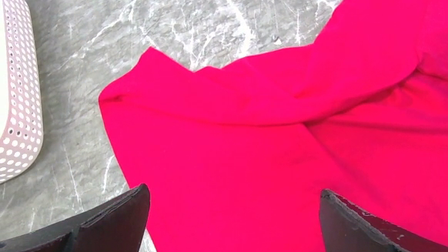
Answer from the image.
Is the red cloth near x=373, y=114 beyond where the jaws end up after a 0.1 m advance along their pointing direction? yes
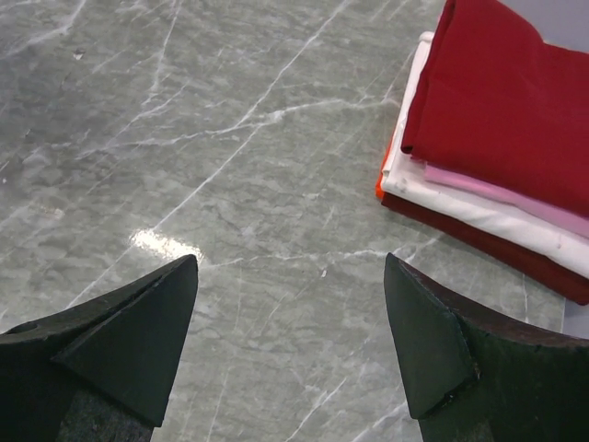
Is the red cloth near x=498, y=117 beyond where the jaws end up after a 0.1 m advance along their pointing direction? yes
